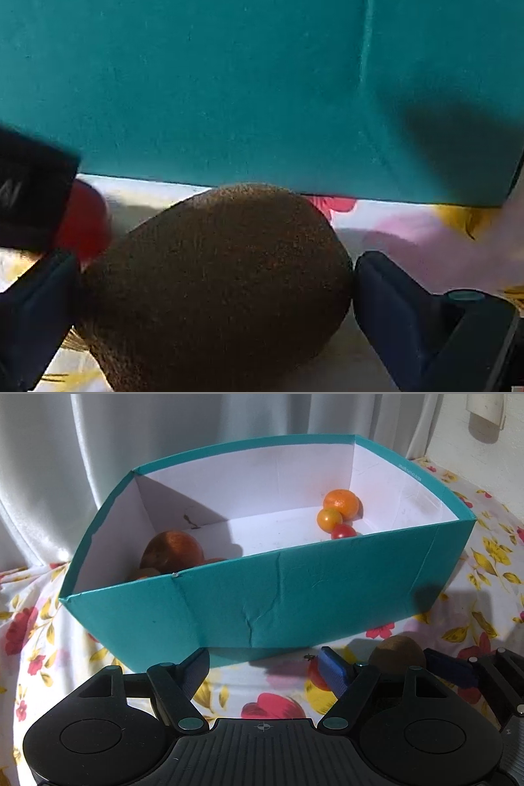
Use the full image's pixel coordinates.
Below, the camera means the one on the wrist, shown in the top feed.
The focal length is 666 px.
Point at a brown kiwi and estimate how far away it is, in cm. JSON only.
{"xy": [221, 297], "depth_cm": 11.6}
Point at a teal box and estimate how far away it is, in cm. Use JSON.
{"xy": [133, 11], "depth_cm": 16.8}
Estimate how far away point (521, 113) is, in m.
0.171
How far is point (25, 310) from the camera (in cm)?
9.8
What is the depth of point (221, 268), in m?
0.118
